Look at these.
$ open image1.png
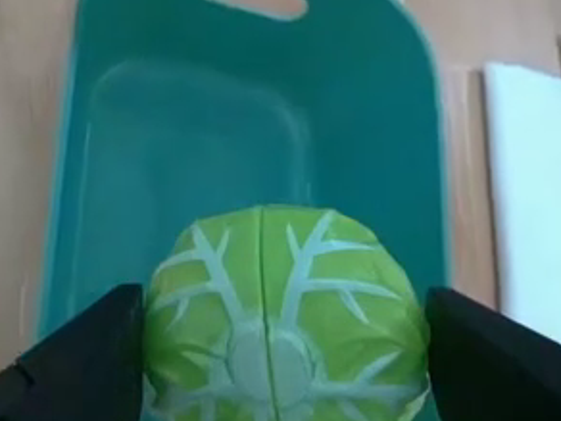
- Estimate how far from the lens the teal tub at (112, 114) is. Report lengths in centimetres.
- 19.2 cm.
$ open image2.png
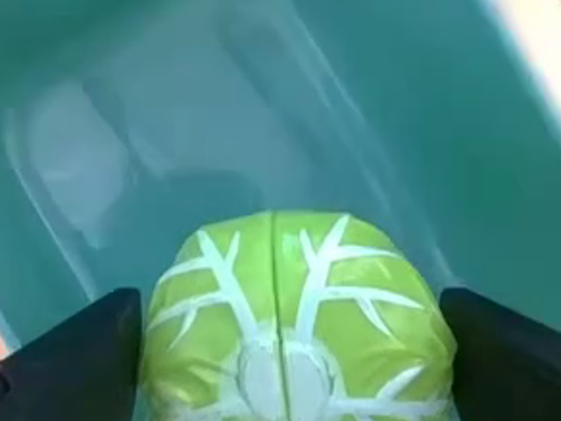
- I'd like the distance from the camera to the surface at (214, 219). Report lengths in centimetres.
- 15.1 cm.
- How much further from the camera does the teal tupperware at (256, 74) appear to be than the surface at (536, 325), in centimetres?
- 5.9 cm.
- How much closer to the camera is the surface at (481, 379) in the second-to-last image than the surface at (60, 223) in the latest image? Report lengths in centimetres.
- 6.0 cm.
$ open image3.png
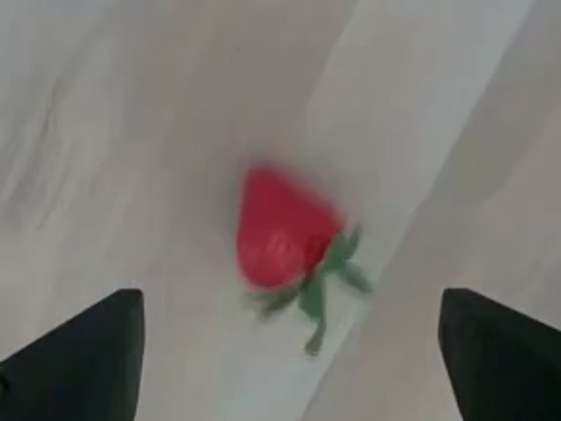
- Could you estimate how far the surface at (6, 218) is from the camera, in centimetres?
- 17.3 cm.
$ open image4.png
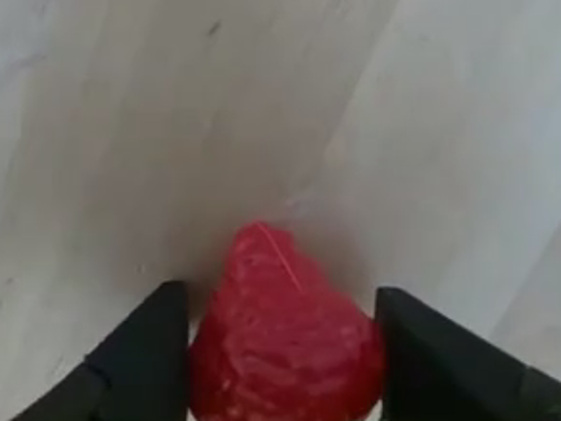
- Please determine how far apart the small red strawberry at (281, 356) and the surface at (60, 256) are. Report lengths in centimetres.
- 3.9 cm.
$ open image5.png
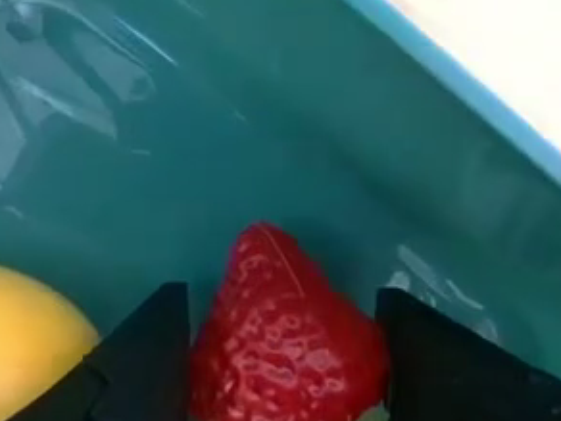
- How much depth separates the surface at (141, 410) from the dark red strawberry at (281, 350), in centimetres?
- 2.0 cm.
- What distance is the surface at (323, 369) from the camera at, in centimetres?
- 8.4 cm.
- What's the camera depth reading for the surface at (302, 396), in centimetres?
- 8.3 cm.
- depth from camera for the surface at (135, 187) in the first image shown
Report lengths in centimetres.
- 19.1 cm.
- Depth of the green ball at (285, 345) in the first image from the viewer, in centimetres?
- 8.5 cm.
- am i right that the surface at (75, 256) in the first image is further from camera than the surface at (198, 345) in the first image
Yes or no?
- Yes.
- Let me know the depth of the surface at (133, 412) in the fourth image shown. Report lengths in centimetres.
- 6.3 cm.
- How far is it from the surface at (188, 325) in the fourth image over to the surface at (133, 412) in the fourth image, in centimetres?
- 3.0 cm.
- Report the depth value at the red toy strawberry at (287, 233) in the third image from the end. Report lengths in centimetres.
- 16.2 cm.
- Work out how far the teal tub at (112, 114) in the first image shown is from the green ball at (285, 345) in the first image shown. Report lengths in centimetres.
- 12.9 cm.
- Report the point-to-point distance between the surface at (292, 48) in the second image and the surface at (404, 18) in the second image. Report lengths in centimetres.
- 2.8 cm.
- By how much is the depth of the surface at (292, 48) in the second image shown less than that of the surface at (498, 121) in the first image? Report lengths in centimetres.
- 11.8 cm.
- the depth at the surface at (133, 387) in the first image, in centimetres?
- 8.5 cm.
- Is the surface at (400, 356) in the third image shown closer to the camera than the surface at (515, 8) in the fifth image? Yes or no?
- No.
